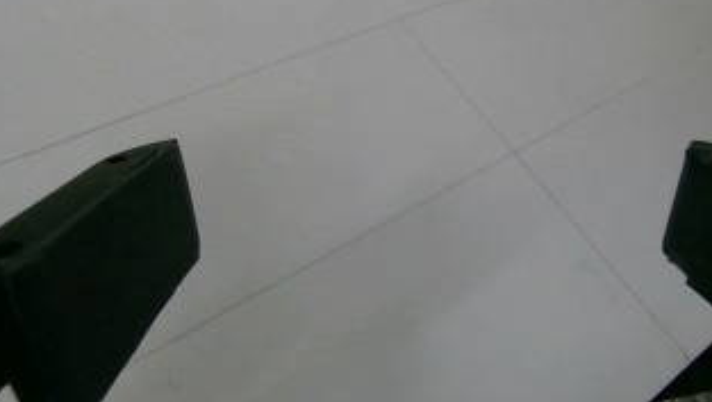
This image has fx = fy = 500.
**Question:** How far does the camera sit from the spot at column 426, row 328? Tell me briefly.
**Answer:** 17.7 centimeters, roughly.

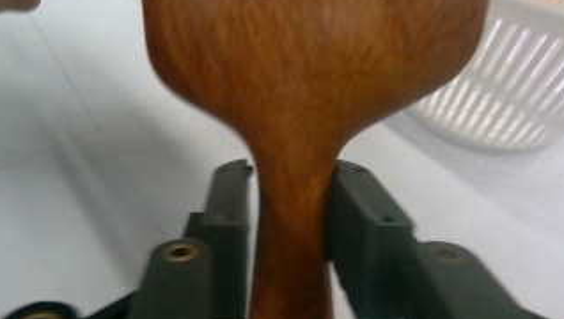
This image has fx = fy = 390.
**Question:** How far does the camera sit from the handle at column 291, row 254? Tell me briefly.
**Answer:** 8.7 centimeters, roughly.

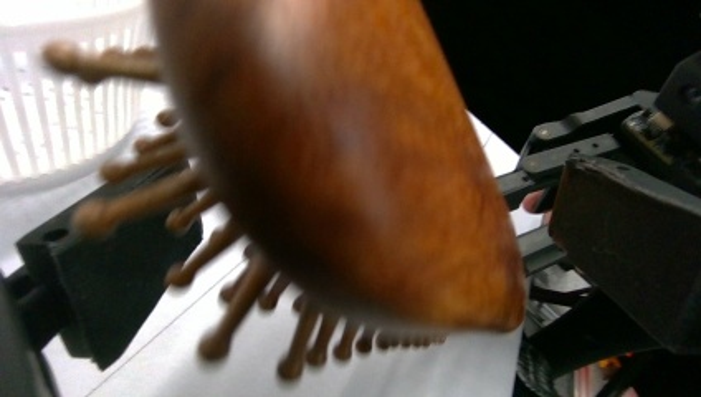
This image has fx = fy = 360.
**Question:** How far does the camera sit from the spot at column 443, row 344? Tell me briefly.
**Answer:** 25.5 centimeters, roughly.

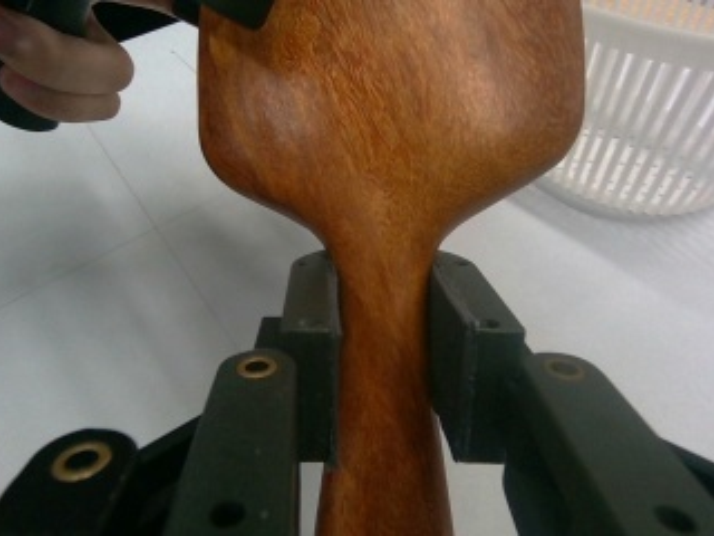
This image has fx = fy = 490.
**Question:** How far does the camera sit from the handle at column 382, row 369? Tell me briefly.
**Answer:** 8.6 centimeters, roughly.

